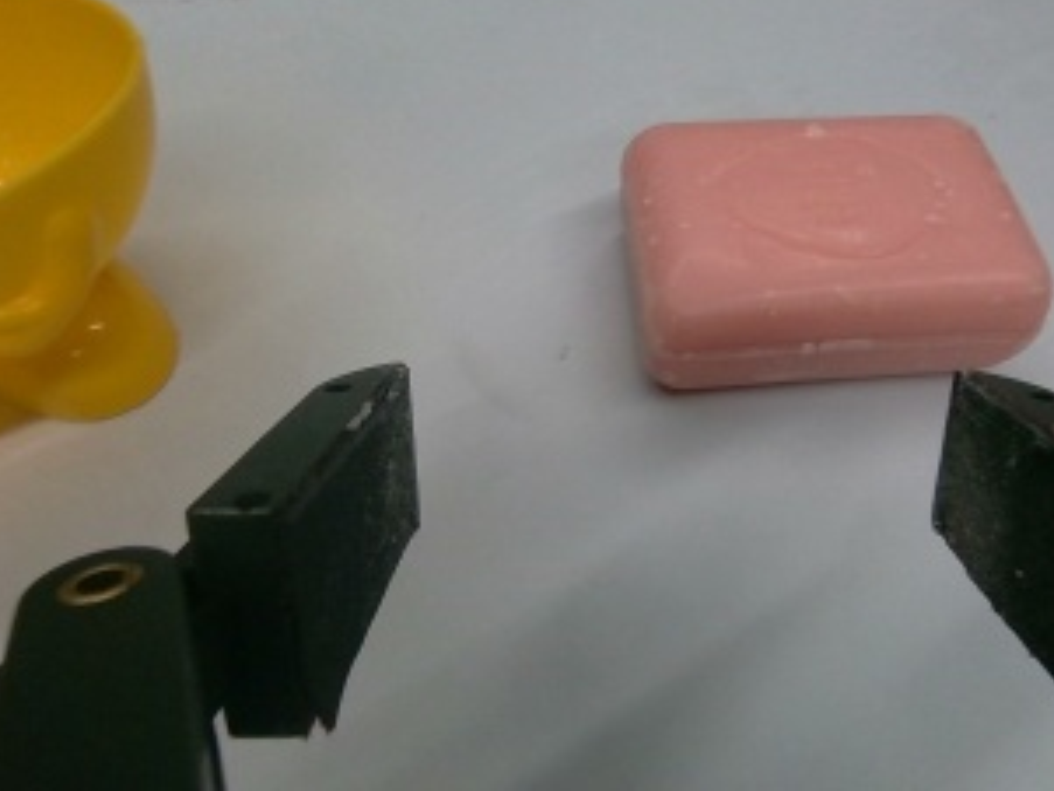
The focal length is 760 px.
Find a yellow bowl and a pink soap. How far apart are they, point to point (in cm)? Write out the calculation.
Yellow bowl: pixel (5, 113), depth ≈ 13.4 cm
Pink soap: pixel (831, 239), depth ≈ 13.9 cm
Offset in the image plane ≈ 15.0 cm
Depth offset = 13.9 - 13.4 = 0.5 cm
Total distance = √(offset in the image plane² + depth offset²) = √(15.0² + 0.5²) = 15.0 cm
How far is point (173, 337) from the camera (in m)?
0.149
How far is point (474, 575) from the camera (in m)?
0.132
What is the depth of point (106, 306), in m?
0.138
